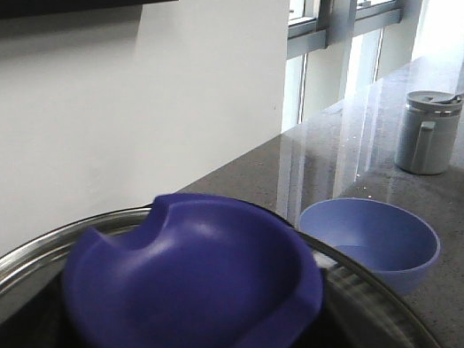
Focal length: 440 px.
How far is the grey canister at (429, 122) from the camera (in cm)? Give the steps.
True span ~ 14.4 cm
Edges: (420, 173), (436, 91)
Span in the image = sqrt((436 - 420)**2 + (173 - 91)**2) = 84 px
Depth = focal length * true span / span in the image = 440 * 14.4 / 84 = 75.4 cm
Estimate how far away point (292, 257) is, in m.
0.097
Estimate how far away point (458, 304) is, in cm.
47.7
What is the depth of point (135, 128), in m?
0.600
